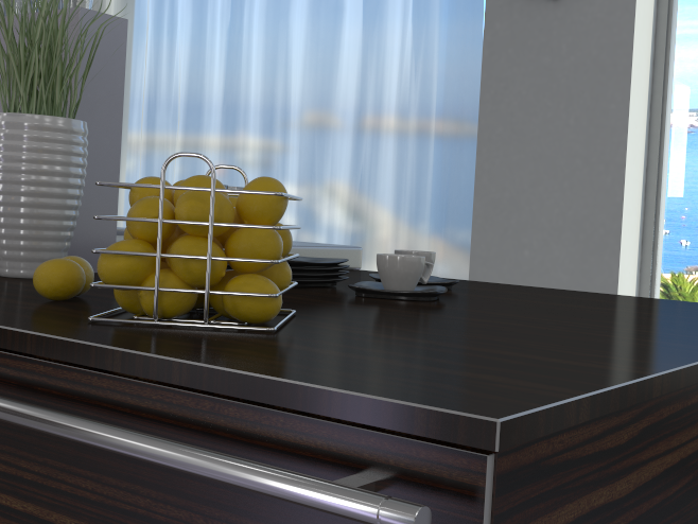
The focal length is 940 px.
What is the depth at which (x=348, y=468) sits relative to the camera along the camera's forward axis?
25.7 inches

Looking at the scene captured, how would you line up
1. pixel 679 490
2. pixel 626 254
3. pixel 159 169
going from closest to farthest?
pixel 679 490, pixel 626 254, pixel 159 169

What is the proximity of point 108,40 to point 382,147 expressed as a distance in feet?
10.9

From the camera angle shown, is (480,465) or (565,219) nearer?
(480,465)

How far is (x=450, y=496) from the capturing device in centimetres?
60

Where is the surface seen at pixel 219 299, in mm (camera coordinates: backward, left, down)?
(-1016, 137, 40)

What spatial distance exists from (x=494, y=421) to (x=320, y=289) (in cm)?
100

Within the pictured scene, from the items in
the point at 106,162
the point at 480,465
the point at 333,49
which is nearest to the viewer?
the point at 480,465

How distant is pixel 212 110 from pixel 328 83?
895mm

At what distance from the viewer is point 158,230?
0.95 m

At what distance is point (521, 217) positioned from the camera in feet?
14.0

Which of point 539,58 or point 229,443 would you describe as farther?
point 539,58

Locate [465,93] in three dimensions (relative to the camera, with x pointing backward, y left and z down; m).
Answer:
(-4.53, -0.56, -0.82)

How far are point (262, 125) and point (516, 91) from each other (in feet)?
5.36

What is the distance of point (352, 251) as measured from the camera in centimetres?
223

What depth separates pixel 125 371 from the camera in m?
0.79

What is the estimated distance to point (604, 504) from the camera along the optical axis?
74 cm

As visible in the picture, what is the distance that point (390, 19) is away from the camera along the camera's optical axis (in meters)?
4.85

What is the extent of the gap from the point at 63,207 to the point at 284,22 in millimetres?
4044

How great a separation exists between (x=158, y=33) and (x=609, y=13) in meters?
2.99

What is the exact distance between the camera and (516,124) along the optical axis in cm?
429

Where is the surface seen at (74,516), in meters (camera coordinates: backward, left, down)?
(-0.83, 0.23, 0.22)
